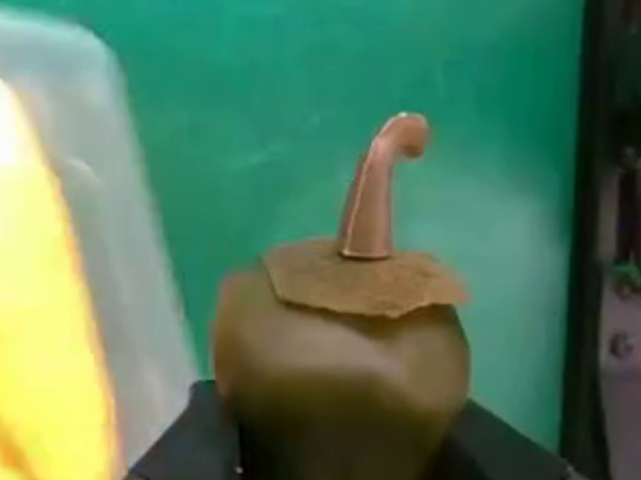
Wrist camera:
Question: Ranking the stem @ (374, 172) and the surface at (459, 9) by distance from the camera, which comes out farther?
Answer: The surface at (459, 9).

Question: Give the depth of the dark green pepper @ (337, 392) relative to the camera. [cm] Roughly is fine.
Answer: 8 centimeters.

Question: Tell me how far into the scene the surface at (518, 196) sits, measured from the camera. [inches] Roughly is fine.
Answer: 10 inches.

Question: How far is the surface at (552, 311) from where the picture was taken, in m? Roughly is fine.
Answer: 0.27 meters.

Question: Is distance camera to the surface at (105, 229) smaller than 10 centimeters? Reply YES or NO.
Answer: NO.

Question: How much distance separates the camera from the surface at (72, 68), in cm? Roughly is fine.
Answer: 24 centimeters.

